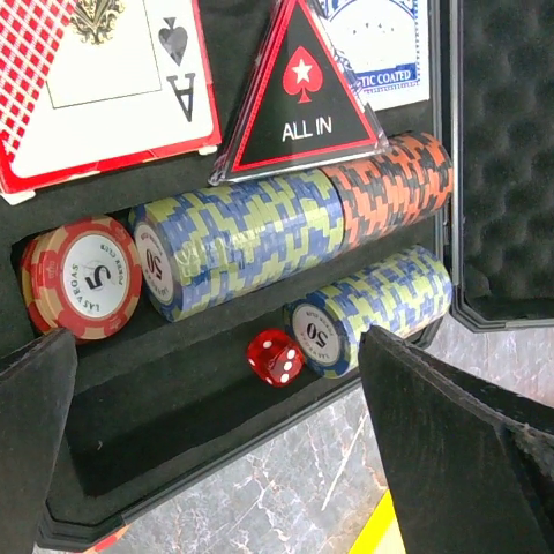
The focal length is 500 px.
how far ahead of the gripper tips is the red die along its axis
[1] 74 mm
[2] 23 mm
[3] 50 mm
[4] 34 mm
2
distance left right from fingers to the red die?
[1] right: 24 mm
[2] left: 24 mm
1
